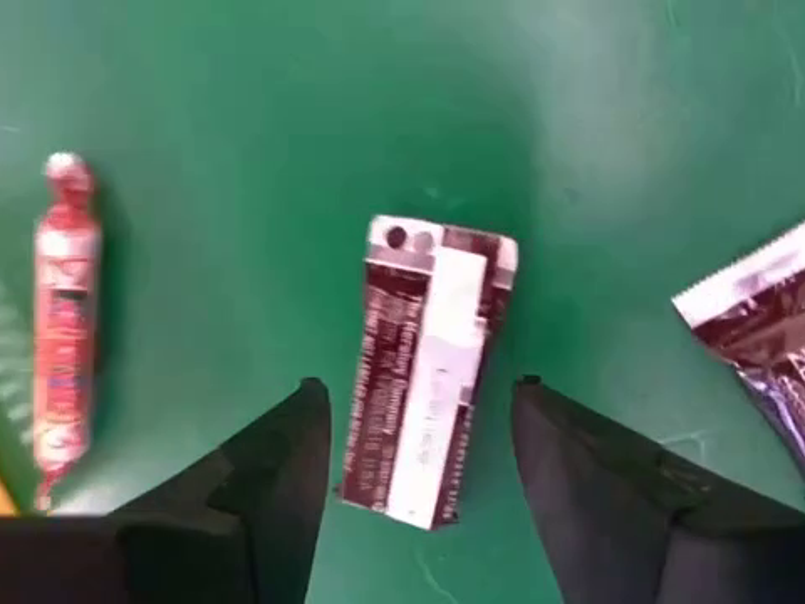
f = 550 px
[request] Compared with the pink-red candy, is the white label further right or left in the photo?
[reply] right
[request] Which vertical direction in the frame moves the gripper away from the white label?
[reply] down
